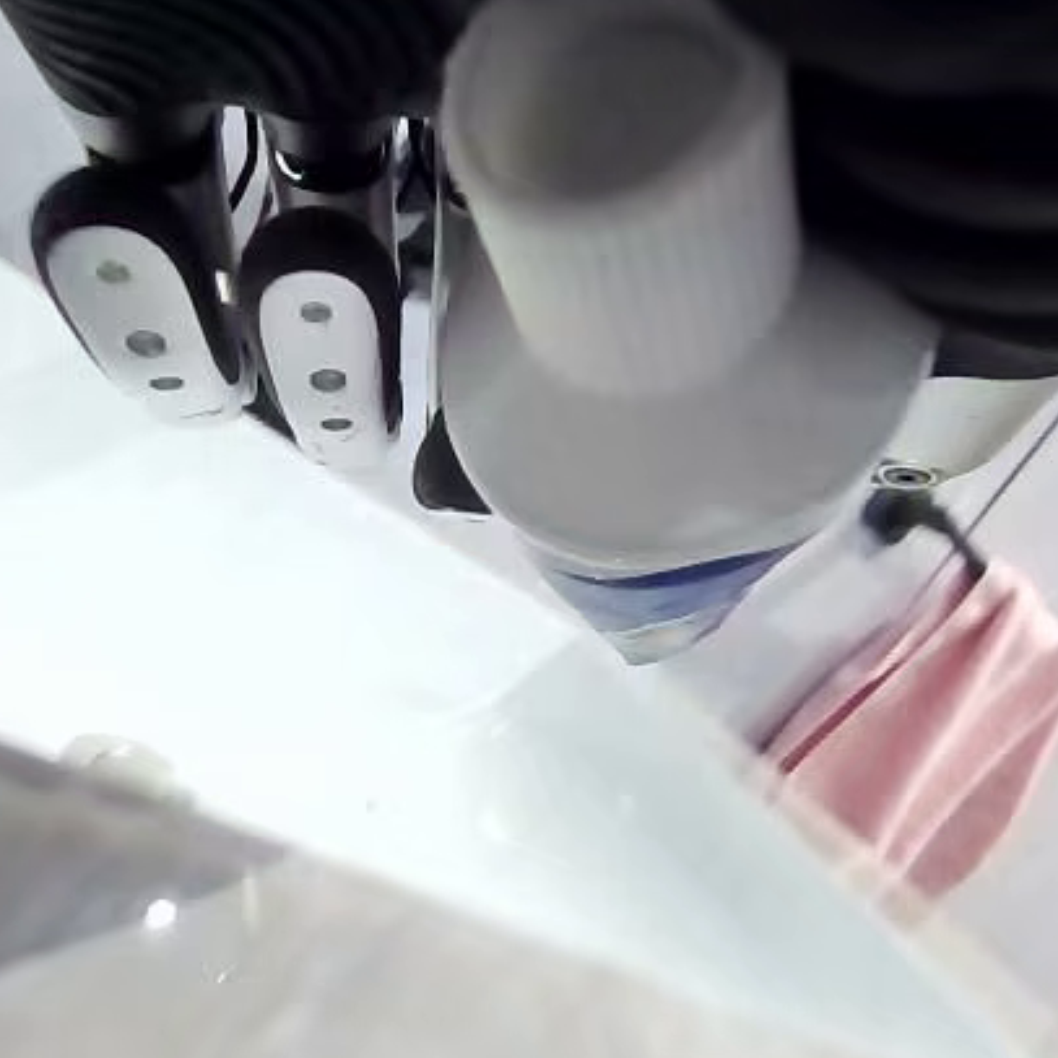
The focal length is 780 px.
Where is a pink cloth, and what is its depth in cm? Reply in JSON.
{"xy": [921, 742], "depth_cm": 68.0}
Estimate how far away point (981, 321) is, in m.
0.07
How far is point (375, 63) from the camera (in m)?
0.07
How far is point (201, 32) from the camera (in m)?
0.07
